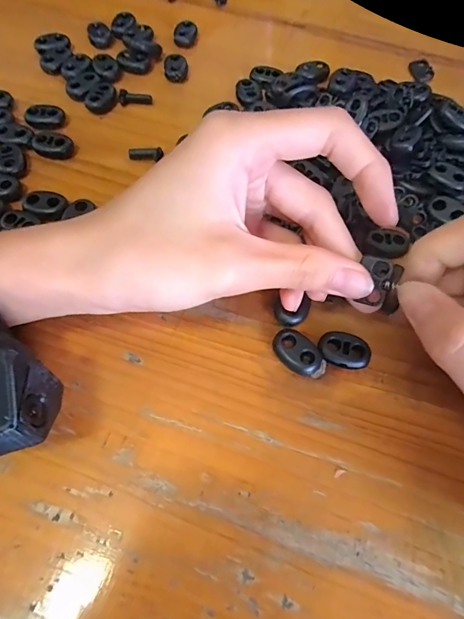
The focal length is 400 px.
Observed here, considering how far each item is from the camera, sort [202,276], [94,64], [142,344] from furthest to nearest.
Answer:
[94,64] > [142,344] > [202,276]

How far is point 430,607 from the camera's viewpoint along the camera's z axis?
137 mm

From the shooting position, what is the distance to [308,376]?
0.567ft

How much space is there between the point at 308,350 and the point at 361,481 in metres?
0.054

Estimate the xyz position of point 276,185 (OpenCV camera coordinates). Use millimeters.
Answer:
(17, -46, 151)

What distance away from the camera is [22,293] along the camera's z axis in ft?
0.460

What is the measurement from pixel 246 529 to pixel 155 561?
0.112ft

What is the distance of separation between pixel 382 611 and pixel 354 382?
0.080 m

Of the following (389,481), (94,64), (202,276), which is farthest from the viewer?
(94,64)

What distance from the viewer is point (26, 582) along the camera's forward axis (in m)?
0.138

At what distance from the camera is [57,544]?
14.3 cm

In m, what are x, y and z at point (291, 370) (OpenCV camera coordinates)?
(0.026, 0.026, 0.173)

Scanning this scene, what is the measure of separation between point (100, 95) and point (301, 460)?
0.748 ft

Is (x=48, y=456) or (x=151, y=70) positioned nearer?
(x=48, y=456)

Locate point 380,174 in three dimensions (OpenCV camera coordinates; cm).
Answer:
(5.2, -4.7, 13.9)

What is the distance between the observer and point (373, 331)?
0.184 meters

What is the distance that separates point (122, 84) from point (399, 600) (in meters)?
0.291

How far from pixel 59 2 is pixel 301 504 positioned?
1.198 feet

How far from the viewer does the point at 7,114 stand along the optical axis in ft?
0.756

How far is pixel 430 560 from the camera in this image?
5.65 inches

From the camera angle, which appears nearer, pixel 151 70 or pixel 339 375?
pixel 339 375

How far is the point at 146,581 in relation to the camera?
0.455ft
